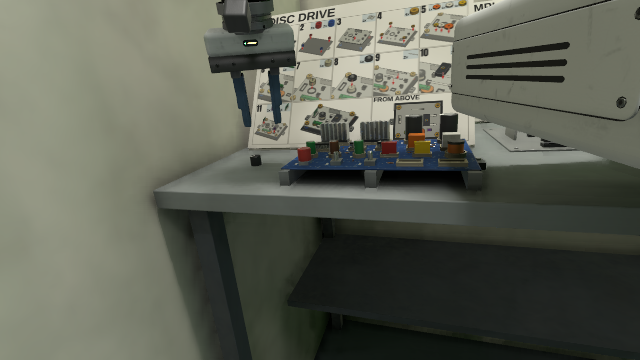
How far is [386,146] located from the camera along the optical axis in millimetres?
417

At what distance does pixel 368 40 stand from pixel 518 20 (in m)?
0.441

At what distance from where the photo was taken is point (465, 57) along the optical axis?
10.83 inches

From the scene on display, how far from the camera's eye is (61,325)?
0.340 meters

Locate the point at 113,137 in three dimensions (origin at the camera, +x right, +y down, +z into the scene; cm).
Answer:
(-25.9, -5.3, 39.3)

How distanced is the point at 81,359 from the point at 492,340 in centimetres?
125.7

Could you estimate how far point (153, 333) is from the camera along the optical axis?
45.7 cm

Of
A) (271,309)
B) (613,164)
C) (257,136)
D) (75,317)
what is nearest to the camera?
(75,317)

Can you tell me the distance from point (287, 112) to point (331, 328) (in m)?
0.997

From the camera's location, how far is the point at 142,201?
0.436 metres

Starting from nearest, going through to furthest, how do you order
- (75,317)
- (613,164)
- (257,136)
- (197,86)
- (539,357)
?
(75,317), (613,164), (197,86), (257,136), (539,357)

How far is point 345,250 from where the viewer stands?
1.052 m

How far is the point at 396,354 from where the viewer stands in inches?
44.86

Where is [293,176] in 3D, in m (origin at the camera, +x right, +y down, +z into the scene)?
(-0.036, -0.005, 0.422)

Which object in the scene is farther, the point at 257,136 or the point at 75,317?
the point at 257,136

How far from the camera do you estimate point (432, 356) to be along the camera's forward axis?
1.119 meters

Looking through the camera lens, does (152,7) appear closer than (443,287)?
Yes

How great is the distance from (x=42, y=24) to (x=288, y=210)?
0.319 m

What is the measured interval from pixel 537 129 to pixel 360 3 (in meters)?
0.544

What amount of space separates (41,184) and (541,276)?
1055 mm

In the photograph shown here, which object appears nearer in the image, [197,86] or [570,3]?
[570,3]

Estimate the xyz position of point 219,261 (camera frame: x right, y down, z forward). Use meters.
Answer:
(-0.161, 0.130, 0.501)

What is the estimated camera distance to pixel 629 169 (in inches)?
14.21
